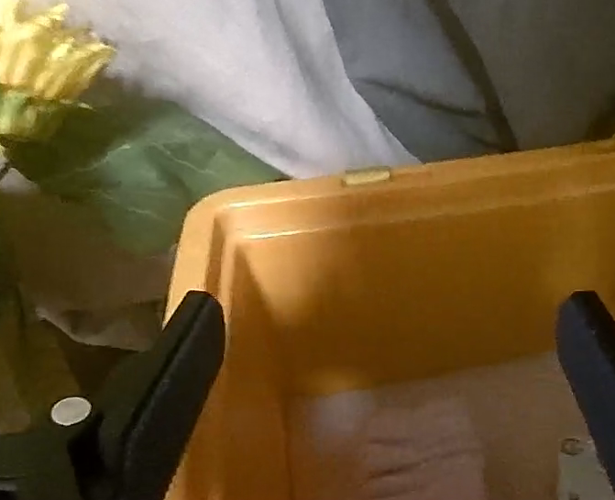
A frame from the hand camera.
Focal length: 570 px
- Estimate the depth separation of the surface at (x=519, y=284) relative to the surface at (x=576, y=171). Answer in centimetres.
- 3.6 cm.
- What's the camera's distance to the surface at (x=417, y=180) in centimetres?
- 23.8 cm.
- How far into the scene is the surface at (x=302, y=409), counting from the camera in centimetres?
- 30.7 cm.
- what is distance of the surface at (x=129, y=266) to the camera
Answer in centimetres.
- 32.0 cm.
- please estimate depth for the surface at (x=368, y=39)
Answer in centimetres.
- 29.3 cm.
